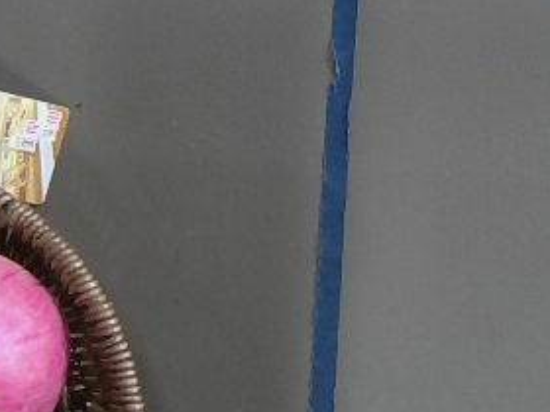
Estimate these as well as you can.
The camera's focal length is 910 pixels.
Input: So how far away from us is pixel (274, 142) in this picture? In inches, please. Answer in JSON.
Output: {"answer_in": 14.5}
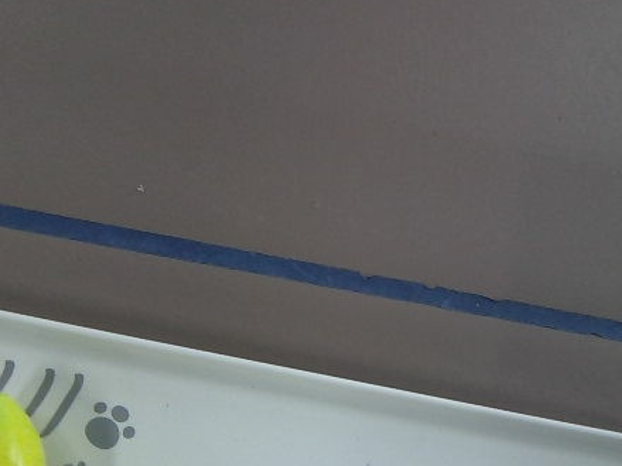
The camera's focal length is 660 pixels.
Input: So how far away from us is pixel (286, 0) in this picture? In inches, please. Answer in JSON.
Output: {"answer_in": 13.2}
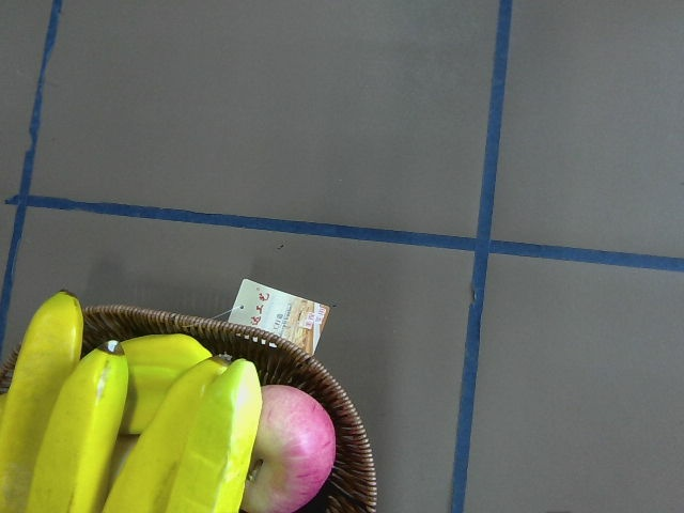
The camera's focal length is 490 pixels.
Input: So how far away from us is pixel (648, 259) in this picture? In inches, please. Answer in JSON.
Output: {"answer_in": 14.3}
